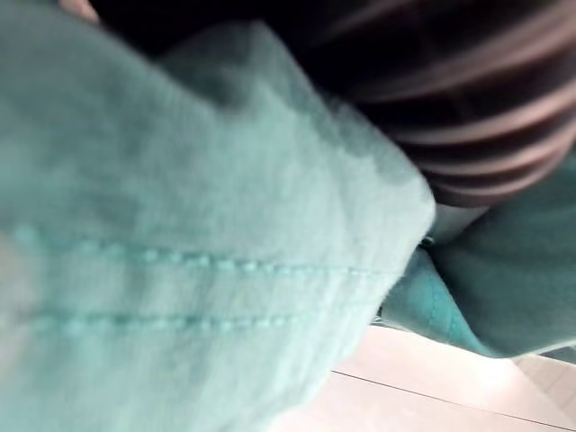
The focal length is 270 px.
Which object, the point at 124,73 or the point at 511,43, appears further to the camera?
the point at 124,73

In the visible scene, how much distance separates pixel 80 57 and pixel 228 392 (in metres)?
0.087

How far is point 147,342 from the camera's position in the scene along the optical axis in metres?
0.045

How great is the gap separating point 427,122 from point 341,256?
4.3 centimetres

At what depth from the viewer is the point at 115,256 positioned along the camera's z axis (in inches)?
1.70

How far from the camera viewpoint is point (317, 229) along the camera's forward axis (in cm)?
6.3

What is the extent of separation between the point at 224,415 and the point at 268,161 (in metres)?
0.068

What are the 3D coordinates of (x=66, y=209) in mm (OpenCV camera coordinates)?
(-55, -4, 65)

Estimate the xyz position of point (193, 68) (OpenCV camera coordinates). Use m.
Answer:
(-0.029, -0.044, 0.078)

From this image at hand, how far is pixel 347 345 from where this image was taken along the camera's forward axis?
0.090 m

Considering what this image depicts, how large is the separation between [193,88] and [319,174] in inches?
1.75

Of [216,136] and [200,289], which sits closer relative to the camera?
[200,289]

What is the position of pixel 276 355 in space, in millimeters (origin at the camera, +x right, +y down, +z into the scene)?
(-5, 34, 70)

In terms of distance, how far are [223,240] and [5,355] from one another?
34 millimetres

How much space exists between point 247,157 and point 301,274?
3.6cm

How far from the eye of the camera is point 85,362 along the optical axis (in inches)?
1.69

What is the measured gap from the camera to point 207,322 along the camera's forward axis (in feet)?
0.165

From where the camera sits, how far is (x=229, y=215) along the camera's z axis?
7.5 cm

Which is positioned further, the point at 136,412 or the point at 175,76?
the point at 175,76

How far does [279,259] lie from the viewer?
5.9 centimetres

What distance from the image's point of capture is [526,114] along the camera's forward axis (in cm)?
6.7
